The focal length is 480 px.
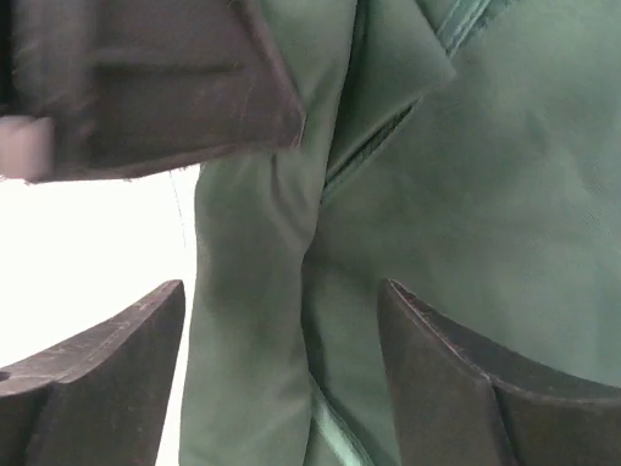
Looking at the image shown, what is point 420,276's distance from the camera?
16.8 cm

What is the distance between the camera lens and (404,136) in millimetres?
157

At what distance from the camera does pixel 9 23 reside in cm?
6.4

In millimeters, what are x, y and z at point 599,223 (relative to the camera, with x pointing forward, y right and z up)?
(152, 89, 3)

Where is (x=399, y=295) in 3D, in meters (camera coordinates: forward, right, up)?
(0.130, 0.024, -0.017)

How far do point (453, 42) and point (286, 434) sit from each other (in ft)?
0.449

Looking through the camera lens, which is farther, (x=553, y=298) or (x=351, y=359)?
(x=351, y=359)

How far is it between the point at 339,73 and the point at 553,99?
2.51 inches

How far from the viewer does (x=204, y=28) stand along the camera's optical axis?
10.0 cm

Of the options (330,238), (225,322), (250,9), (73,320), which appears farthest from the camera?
(73,320)

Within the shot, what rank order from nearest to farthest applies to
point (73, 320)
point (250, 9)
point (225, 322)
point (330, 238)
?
point (250, 9)
point (225, 322)
point (330, 238)
point (73, 320)

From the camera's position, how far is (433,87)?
5.68 inches

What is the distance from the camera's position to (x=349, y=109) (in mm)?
154

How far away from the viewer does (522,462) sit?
0.062 meters

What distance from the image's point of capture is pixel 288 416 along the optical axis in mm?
161

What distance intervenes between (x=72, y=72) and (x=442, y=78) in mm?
106

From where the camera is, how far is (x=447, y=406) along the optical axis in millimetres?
89

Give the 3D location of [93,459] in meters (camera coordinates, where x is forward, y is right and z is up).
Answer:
(0.079, -0.037, -0.038)

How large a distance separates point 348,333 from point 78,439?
118mm

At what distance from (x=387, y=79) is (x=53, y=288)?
16.4 cm

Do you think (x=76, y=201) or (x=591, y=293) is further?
(x=76, y=201)

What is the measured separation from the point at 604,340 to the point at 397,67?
0.112m

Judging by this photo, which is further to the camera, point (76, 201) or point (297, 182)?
point (76, 201)
